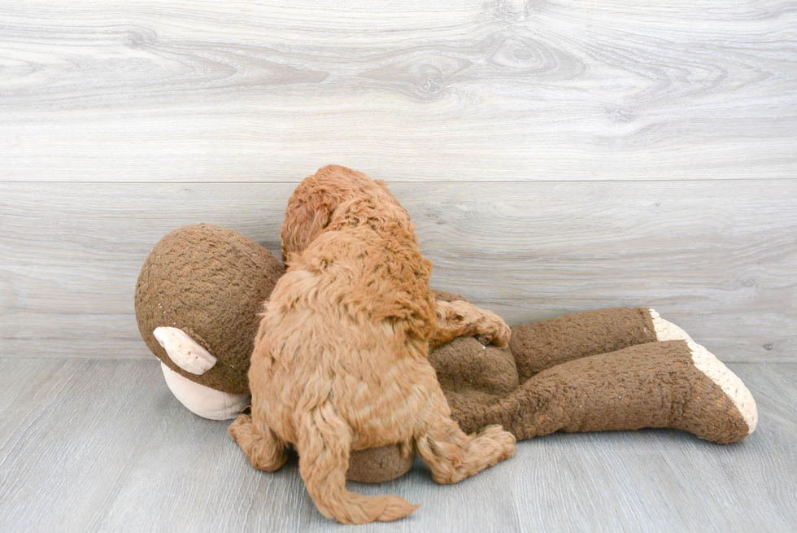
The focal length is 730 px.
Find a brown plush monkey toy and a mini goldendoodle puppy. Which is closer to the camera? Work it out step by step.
Brown plush monkey toy: pixel (472, 375), depth ≈ 71.6 cm
Mini goldendoodle puppy: pixel (359, 351), depth ≈ 59.7 cm
Depths: 59.7 < 71.6
Closer to the camera: mini goldendoodle puppy
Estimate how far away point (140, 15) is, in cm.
75.3
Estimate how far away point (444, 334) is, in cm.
70.6
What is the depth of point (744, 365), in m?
0.860
